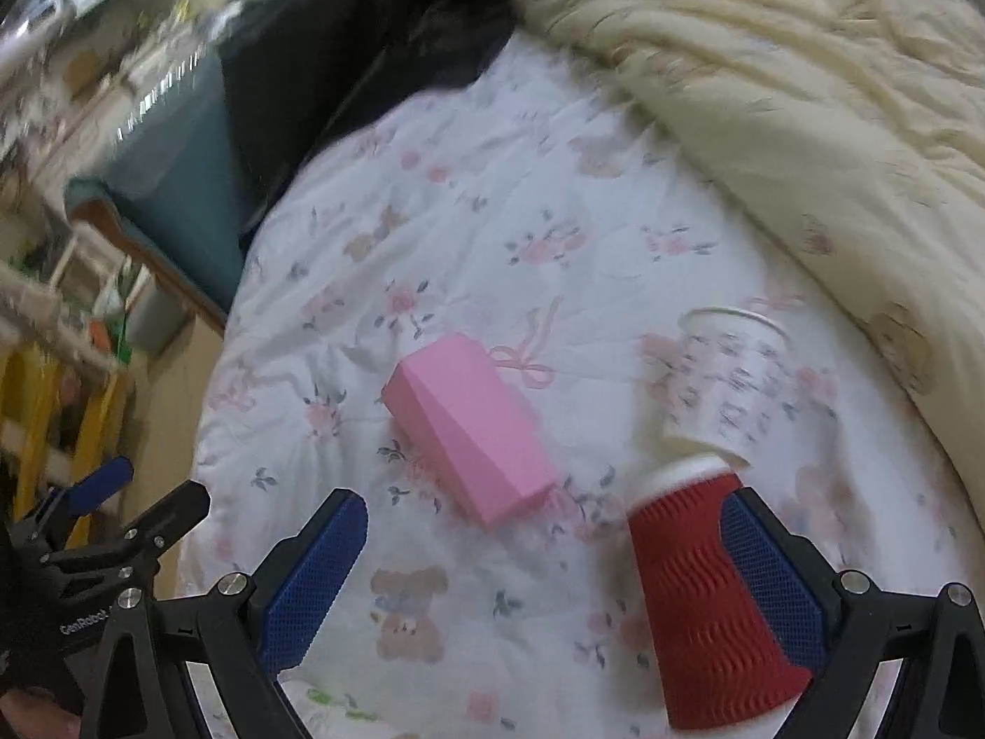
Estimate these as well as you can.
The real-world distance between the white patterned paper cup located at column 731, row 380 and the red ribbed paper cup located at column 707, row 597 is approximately 4.1 inches.
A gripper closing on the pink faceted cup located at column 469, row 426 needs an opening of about 2.6 inches.
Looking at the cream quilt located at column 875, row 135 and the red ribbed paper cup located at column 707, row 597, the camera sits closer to the red ribbed paper cup.
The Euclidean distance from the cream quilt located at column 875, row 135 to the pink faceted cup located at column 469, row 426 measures 13.7 inches.
